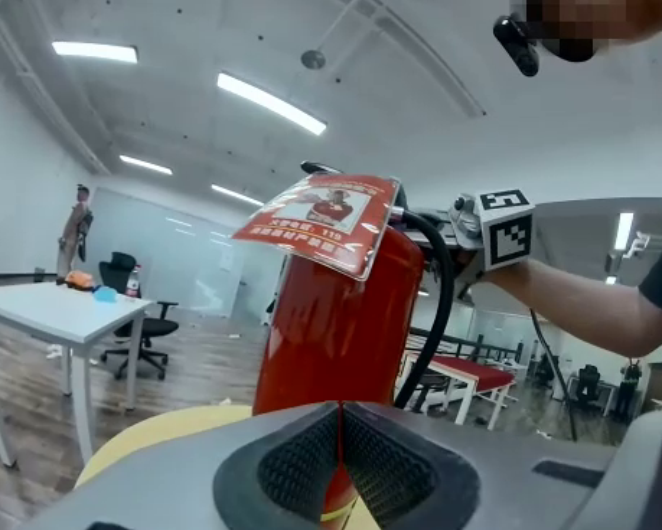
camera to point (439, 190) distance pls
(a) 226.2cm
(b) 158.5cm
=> a
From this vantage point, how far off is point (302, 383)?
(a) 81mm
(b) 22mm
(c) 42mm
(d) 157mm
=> d
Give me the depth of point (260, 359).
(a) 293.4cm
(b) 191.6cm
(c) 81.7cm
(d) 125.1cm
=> a
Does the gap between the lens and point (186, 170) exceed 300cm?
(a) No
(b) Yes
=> b
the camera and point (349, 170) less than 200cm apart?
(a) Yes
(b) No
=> b
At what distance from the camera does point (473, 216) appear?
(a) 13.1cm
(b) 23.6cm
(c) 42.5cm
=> b
